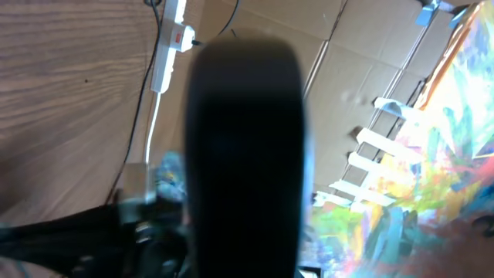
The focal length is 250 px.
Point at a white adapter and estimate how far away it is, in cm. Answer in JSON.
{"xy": [177, 35], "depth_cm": 47.9}
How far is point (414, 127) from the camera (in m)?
1.043
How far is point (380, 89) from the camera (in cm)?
97.4
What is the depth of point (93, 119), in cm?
33.7
